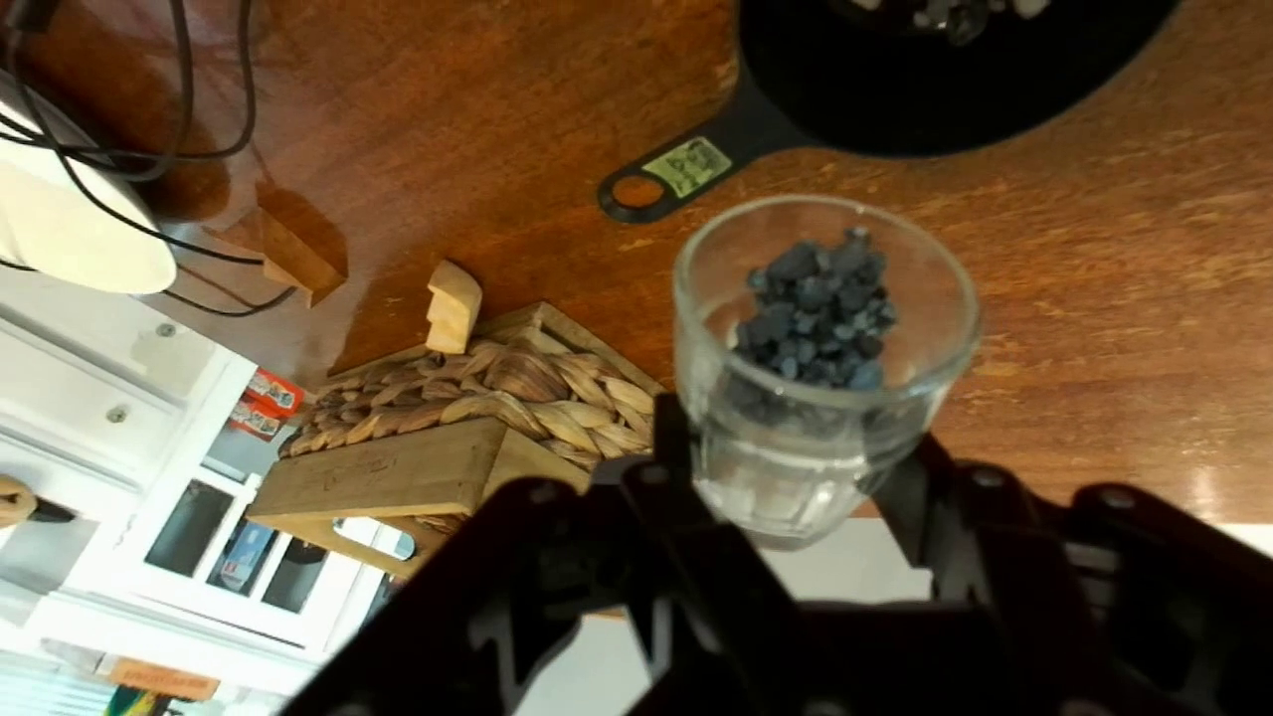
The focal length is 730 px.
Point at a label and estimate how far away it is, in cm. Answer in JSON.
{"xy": [696, 162], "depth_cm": 21.6}
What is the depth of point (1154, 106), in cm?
20.3
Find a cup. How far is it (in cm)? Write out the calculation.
Pixel: (802, 444)
Edges: (678, 257), (915, 445)
Span in pixels = √((915 − 678)² + (445 − 257)²) = 303 px
True span ≈ 5.5 cm
Depth = focal length × true span / span in pixels = 730 × 5.5 / 303 = 13.3 cm
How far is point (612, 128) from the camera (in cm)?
26.6
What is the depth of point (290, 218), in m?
0.384
